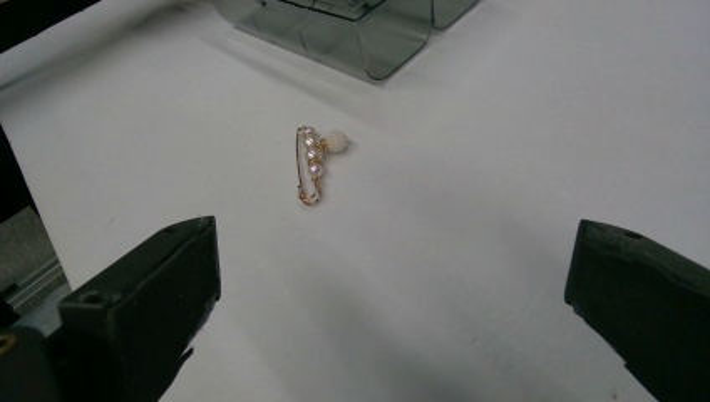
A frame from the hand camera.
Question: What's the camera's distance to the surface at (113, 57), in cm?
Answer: Looks like 35.2 cm.

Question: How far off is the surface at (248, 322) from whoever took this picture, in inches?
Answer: Approximately 6.0 in.

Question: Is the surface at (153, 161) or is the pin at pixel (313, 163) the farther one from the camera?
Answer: It would be the surface at (153, 161).

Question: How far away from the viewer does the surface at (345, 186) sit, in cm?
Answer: 18.3 cm from the camera.

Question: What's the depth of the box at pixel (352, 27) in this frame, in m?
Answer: Around 0.187 m.

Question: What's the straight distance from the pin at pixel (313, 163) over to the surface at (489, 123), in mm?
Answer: That's roughly 92 mm.

